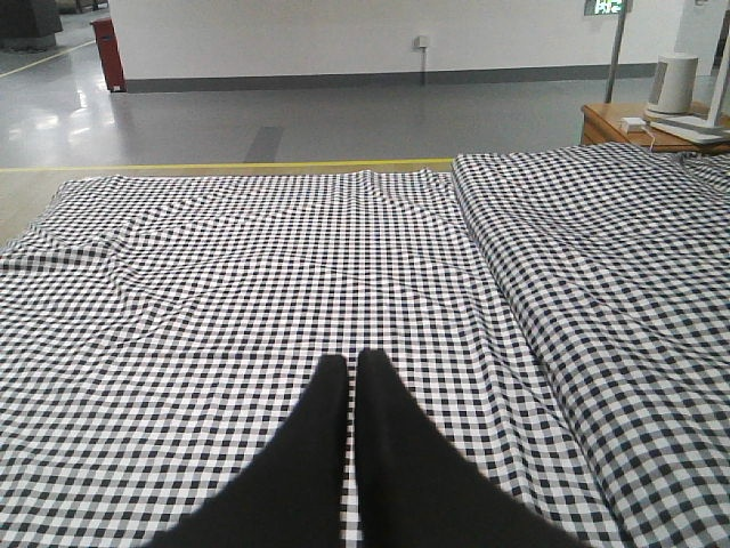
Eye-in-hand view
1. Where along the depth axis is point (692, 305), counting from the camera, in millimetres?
766 millimetres
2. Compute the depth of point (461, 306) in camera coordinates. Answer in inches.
36.5 inches
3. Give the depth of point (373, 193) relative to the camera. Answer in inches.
53.8 inches
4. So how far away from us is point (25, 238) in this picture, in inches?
47.1 inches
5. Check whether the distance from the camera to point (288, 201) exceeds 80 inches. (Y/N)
N
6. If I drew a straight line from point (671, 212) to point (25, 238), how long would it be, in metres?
1.272 metres
